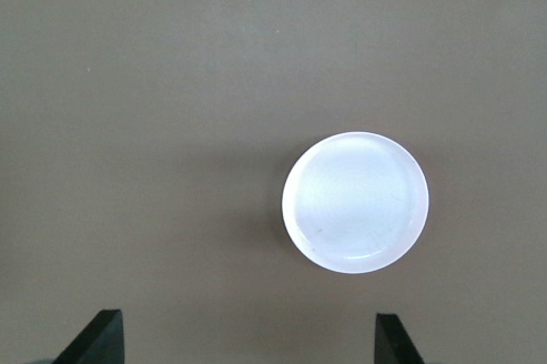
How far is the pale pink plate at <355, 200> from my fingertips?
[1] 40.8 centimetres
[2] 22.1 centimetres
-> 1
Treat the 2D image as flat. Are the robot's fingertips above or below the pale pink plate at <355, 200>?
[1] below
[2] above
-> 1
